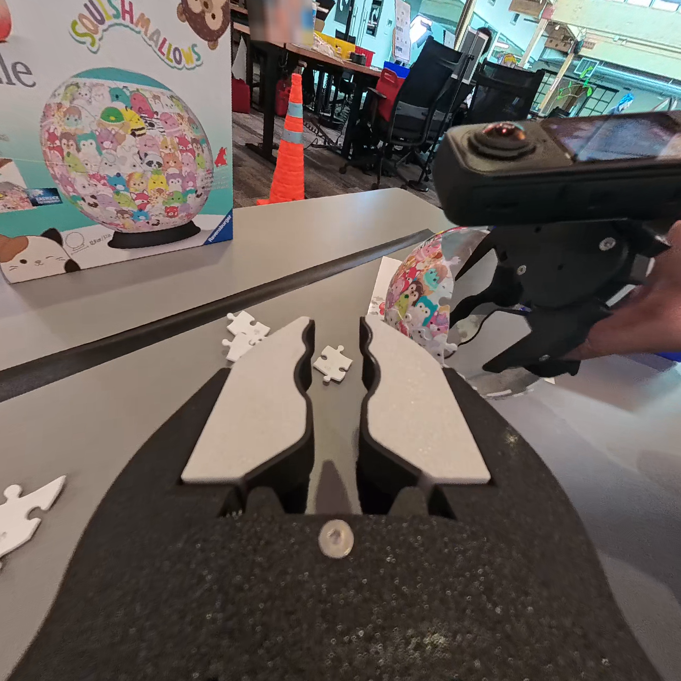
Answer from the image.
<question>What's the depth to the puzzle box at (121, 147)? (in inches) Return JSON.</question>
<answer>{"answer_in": 8.5}</answer>
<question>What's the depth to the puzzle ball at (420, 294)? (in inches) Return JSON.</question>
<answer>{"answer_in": 7.1}</answer>
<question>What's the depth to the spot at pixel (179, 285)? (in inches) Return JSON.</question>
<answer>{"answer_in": 10.4}</answer>
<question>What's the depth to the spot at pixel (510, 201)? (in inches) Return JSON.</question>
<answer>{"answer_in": 4.3}</answer>
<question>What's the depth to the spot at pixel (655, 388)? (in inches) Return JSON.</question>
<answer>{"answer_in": 13.3}</answer>
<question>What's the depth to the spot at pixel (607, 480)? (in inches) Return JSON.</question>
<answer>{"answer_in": 9.0}</answer>
